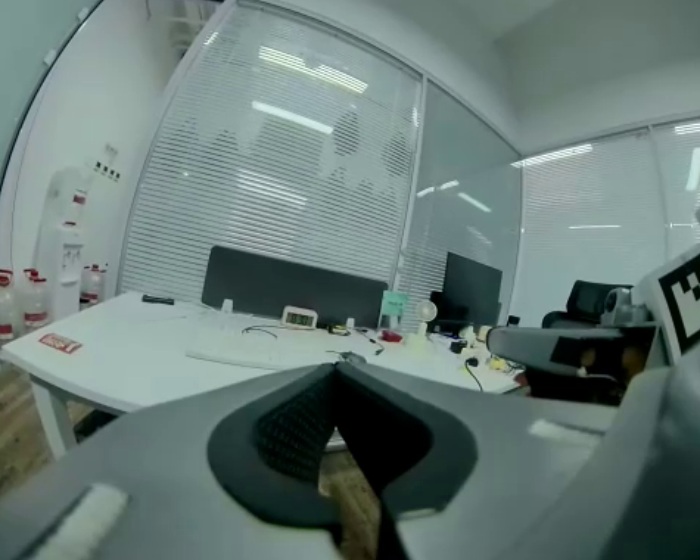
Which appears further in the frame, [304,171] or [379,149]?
[379,149]

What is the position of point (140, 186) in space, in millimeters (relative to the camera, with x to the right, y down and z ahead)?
(-824, -352, 619)

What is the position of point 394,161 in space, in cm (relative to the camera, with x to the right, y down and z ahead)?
(25.0, -64.9, 111.1)

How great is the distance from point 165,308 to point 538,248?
248.0cm

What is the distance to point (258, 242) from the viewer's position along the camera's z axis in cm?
87.0

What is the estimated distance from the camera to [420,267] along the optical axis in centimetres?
123.1

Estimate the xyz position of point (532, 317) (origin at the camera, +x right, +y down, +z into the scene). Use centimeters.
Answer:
(150.9, 34.0, 156.9)

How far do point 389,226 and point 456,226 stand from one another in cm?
51.6

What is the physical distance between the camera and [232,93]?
71.6cm

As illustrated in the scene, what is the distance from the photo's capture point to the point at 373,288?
3.480ft

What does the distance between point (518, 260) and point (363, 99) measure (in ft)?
5.88

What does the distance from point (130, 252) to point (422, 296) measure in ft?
4.68

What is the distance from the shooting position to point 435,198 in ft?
4.07

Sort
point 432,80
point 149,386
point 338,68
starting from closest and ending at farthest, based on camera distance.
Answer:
point 149,386 < point 338,68 < point 432,80

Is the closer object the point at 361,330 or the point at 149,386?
the point at 149,386

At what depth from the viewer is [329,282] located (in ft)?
3.16

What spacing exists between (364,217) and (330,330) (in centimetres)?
56.5

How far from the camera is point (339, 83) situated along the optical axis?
924 millimetres

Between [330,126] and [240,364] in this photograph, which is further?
[330,126]

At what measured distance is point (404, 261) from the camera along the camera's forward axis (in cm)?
116.5

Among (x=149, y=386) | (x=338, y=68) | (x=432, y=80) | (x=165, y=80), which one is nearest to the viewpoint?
(x=149, y=386)

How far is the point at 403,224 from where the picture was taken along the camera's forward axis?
1.16 m

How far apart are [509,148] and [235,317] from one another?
2.45 meters
